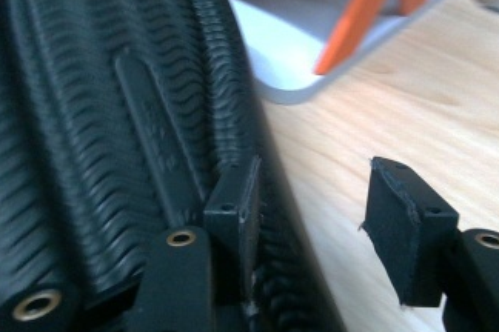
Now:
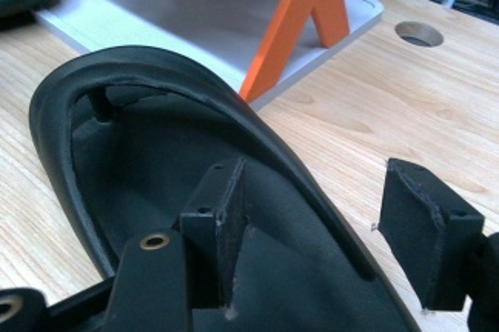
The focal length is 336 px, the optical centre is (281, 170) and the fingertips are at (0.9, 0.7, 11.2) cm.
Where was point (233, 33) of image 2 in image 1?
[307, 0]
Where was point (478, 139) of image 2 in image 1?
out of view
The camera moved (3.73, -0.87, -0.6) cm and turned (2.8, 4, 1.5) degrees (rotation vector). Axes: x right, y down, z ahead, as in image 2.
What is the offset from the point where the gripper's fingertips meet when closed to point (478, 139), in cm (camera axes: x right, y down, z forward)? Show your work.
Match in image 1: out of view, so can't triangulate
Estimated depth: about 24.8 cm
Right of the camera: about 14.7 cm
Down from the camera: about -2.3 cm
From the fingertips = (right, down, depth) - fingertips = (14.7, -2.3, 24.8) - (0.9, 0.7, 11.2) = (13.8, -3.0, 13.6) cm
Would closing now pinch that exact spot? no
